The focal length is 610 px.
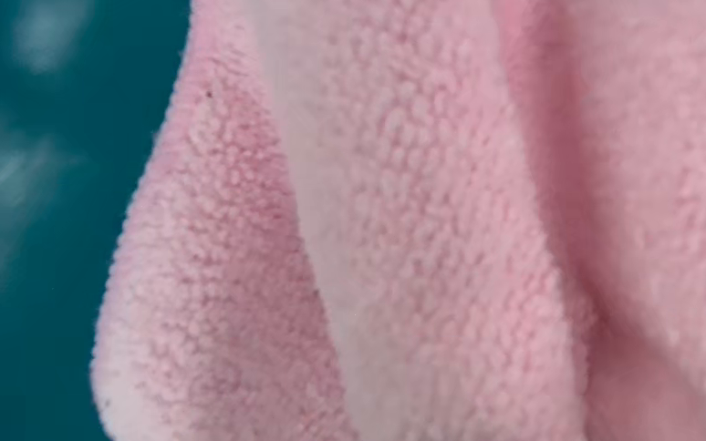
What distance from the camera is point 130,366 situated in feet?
0.389

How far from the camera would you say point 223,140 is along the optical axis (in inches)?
4.17

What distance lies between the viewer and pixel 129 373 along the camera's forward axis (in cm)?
11.9

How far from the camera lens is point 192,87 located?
0.352 ft

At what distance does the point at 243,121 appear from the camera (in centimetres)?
10.4
